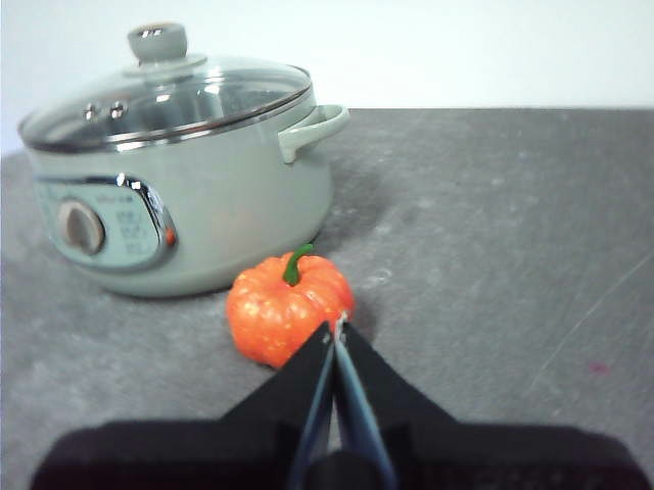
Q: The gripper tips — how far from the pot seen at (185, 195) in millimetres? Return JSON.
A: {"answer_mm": 218}
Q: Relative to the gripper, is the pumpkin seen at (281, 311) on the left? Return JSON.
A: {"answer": true}
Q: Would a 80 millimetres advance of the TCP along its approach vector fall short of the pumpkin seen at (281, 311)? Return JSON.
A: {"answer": true}
